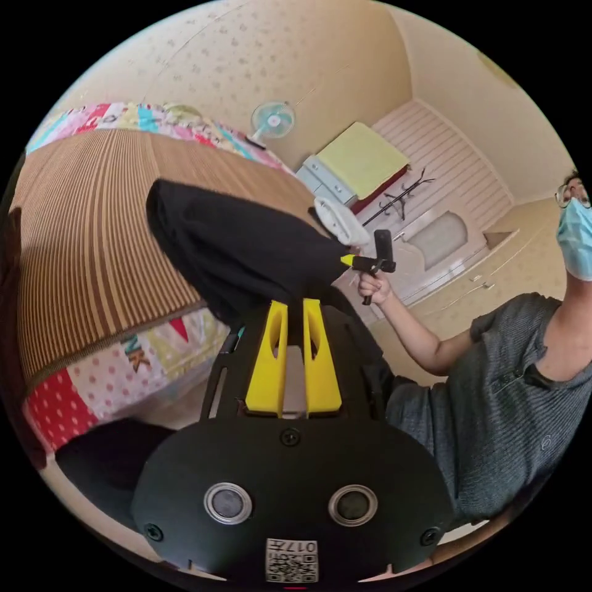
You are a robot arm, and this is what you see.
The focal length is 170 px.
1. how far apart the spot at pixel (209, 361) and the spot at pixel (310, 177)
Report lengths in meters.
2.80 metres.
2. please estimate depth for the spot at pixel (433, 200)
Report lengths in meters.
1.89 metres.
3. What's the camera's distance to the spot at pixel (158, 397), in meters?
0.18 metres.
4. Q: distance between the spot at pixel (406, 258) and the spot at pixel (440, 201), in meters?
1.11 metres.
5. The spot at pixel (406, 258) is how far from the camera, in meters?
2.34 metres.
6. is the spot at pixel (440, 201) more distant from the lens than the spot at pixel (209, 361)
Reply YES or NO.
YES.
